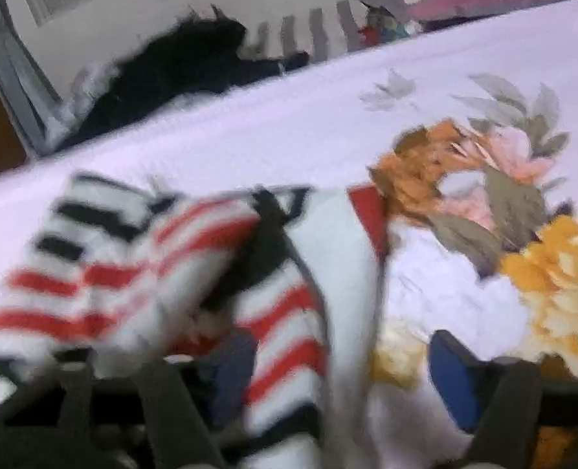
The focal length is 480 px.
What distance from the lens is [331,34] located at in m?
1.41

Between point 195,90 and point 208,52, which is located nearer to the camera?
point 195,90

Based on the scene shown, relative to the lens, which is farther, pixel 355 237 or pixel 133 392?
pixel 355 237

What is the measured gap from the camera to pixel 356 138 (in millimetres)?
379

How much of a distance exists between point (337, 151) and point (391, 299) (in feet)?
0.52

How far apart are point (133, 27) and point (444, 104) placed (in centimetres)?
176.6

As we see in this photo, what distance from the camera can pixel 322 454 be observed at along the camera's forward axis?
18.8cm

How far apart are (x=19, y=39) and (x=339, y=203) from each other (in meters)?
2.10

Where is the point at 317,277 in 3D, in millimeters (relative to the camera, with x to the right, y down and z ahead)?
(16, 24, 270)

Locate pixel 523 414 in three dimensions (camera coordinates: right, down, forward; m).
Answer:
(0.037, 0.030, 0.067)

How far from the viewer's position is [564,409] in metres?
0.07

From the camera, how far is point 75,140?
1220 mm

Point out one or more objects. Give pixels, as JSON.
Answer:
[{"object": "garment", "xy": [174, 265]}]

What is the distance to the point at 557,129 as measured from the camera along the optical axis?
0.30m

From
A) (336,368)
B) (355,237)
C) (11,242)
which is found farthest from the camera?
(11,242)

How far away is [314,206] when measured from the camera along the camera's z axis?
0.32 metres

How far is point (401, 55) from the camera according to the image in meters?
0.46

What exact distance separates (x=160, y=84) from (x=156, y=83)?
0.052ft
